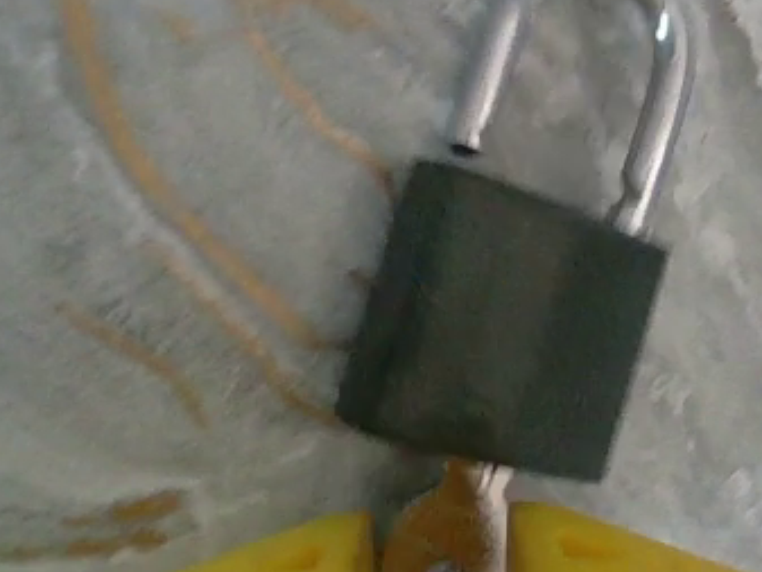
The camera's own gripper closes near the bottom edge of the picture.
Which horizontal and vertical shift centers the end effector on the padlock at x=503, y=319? Translate 6 mm to the right and 24 mm up.
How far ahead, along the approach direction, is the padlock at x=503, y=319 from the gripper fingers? 7 mm forward.
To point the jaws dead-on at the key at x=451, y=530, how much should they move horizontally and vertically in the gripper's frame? Shift it 1 mm to the right and 1 mm up.
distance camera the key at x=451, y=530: I'd estimate 95 mm.
